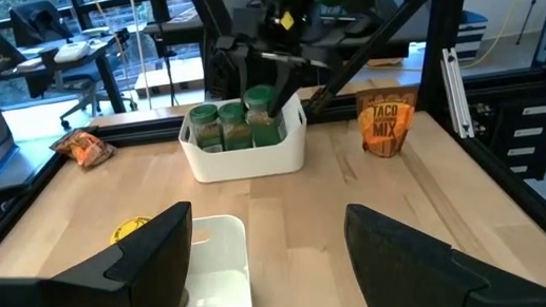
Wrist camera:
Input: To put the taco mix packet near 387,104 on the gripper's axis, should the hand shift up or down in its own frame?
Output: Down
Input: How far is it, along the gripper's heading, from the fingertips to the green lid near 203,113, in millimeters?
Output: Roughly 425 mm
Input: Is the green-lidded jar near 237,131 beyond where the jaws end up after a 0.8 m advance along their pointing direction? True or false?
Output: False
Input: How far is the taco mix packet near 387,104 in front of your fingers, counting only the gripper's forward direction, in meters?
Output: Roughly 0.393 m
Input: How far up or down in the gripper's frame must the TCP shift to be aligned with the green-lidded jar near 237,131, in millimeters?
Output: 81 mm down
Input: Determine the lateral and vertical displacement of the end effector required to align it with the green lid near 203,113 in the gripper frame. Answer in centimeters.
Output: 5.2 cm left, 5.8 cm down
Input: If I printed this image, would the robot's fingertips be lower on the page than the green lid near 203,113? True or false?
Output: True
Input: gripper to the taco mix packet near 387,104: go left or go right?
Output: Right
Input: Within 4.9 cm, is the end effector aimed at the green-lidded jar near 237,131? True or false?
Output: False
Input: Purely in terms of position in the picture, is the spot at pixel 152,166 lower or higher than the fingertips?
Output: Higher
